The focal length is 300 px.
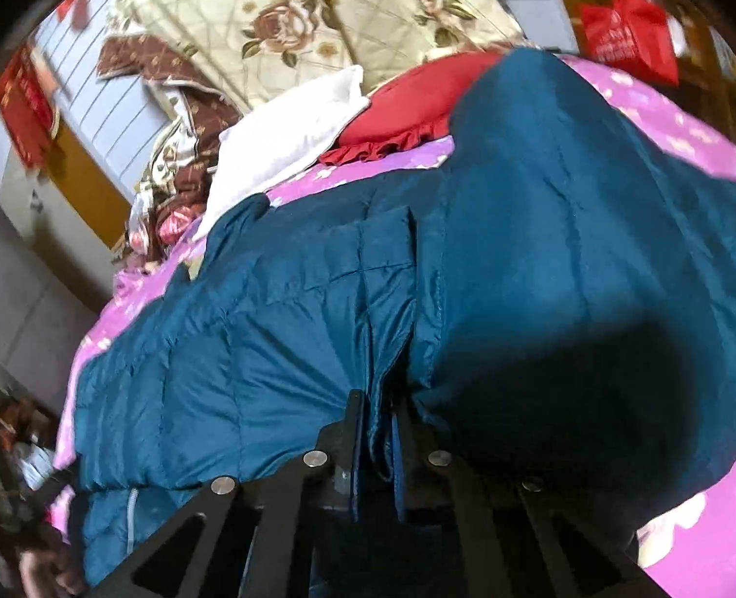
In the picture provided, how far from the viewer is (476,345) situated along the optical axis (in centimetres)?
7.5

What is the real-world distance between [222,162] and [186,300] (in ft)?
1.86

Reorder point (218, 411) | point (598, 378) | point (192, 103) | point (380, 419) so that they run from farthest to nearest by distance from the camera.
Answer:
point (192, 103) → point (218, 411) → point (380, 419) → point (598, 378)

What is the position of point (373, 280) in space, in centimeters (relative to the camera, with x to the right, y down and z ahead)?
(0.3, -0.8, 13.8)

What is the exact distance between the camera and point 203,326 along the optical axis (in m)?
0.18

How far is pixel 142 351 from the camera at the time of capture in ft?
0.64

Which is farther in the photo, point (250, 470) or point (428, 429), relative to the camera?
point (250, 470)

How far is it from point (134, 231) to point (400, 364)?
1.05 metres

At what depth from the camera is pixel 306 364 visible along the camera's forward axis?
0.438ft

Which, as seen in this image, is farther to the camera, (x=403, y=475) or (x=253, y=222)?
(x=253, y=222)

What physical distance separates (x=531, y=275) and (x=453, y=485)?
53mm

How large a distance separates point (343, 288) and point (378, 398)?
0.185ft

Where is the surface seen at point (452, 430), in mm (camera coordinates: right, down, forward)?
(26, 40, 84)

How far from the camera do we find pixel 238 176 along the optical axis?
0.52 m

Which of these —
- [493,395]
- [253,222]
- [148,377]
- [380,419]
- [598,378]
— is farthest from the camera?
[253,222]

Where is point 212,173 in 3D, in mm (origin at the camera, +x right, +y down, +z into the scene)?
(-420, -347, 687)

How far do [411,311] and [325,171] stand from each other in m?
0.36

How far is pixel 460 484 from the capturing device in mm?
58

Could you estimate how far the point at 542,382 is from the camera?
5.8 centimetres

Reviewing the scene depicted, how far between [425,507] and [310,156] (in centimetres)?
50.7

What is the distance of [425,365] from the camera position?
102mm

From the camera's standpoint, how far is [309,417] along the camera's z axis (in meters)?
0.12
